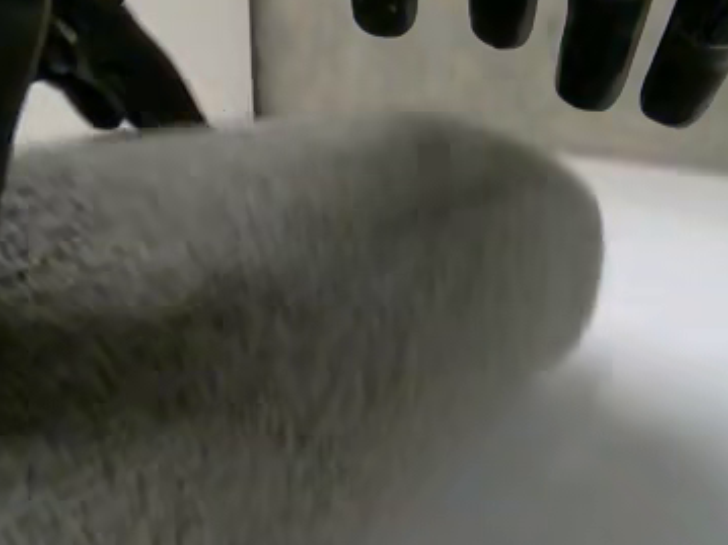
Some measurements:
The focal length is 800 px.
Seen from the camera, point (x=651, y=177) lies at a depth of 23.6 inches.
The depth of point (x=303, y=80) exceeds that of point (x=457, y=63) by 5.5 inches.
Between point (x=510, y=59) and point (x=203, y=90), the one that comes first in depth is point (x=510, y=59).
